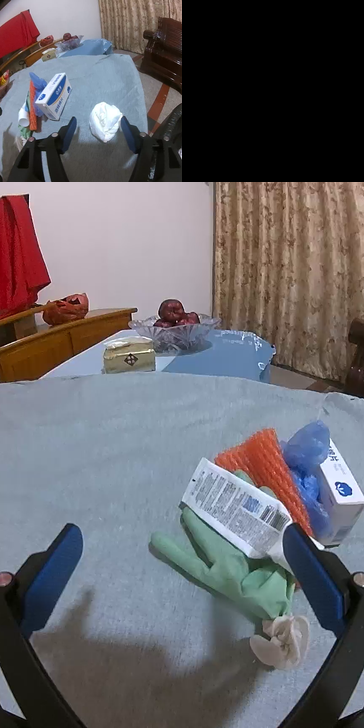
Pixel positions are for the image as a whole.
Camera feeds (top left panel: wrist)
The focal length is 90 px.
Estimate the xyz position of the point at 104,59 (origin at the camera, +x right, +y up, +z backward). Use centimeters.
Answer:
(5.7, 13.6, -34.8)

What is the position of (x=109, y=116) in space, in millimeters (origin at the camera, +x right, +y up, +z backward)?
(27, -36, -119)

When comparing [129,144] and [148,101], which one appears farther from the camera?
[148,101]

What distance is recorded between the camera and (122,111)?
0.494ft

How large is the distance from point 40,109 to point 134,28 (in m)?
2.153

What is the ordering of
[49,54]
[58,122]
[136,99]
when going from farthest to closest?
[49,54] → [58,122] → [136,99]

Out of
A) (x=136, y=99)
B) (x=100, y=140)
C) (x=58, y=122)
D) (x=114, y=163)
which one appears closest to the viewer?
(x=114, y=163)

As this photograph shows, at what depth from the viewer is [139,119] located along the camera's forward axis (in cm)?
11.8

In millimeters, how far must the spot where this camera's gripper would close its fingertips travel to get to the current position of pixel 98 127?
16

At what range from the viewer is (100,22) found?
187.1cm

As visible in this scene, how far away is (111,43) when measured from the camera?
82.3cm

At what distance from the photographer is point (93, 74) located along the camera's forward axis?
27.8cm

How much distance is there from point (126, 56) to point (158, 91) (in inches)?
30.73

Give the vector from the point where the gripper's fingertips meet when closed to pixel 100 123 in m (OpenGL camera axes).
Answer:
(0.000, -0.003, 0.012)

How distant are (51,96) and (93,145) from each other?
118 mm

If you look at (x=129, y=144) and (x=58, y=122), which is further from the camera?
(x=58, y=122)

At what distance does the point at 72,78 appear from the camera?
0.286m

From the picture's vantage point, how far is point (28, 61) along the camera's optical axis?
0.974 meters

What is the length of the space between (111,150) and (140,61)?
5.344 feet

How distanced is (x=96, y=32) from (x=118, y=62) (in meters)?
2.273

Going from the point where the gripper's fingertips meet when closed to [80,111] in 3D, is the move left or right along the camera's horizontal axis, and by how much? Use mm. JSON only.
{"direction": "left", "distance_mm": 35}

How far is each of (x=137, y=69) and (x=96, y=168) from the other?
1.352 m

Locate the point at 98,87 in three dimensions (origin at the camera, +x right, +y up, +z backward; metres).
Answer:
(0.019, 0.010, -0.229)

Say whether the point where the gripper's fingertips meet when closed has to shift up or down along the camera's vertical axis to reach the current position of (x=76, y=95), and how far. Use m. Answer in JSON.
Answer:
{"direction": "up", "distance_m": 0.033}

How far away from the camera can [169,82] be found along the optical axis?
0.822 meters

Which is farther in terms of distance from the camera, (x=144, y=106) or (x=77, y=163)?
(x=144, y=106)

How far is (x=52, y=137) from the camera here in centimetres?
7.0
